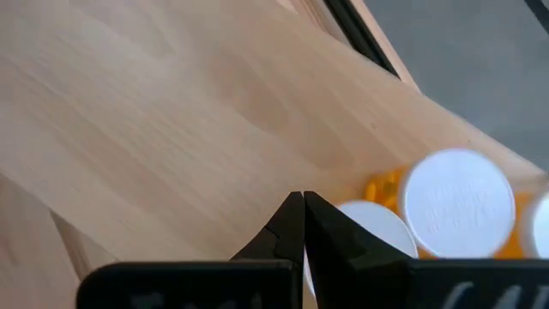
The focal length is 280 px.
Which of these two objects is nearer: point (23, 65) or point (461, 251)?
point (461, 251)

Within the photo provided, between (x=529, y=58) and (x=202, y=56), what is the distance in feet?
5.278

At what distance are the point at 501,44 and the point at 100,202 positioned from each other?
63.80 inches

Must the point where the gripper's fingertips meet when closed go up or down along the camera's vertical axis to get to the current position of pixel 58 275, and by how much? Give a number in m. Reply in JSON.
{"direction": "down", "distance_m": 0.113}

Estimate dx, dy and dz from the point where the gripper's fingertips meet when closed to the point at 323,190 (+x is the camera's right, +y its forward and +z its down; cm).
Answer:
(1.6, 6.1, 0.3)

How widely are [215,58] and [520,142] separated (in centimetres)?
146.5

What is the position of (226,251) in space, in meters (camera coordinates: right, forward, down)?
(-0.032, 0.165, 0.058)

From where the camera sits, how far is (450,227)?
0.107 m

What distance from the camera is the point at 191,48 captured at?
0.179 m

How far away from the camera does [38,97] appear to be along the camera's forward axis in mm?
174

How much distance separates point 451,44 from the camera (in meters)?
1.226

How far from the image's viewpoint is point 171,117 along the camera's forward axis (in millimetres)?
174

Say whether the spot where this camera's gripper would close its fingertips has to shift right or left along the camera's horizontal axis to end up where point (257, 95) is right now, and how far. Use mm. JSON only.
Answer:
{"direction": "left", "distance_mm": 25}

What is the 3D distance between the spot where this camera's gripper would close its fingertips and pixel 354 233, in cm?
4.1

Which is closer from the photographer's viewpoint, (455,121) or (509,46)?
(455,121)

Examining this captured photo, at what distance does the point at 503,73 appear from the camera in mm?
1216

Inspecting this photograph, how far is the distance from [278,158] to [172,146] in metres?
0.066

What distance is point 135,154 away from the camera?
0.171 m

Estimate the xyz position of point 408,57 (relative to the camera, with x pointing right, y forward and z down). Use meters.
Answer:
(0.564, 1.210, -0.426)

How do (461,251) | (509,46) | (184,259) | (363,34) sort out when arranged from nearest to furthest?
(461,251)
(184,259)
(363,34)
(509,46)

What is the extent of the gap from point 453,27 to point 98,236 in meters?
1.524

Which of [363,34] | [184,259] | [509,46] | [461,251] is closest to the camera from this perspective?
[461,251]

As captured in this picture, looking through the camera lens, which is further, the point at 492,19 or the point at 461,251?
the point at 492,19

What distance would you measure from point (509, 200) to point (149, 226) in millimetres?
179

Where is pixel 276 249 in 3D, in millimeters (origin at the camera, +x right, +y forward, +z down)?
(-1, 62, 21)

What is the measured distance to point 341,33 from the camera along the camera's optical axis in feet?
1.103

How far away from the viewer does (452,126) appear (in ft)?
0.574
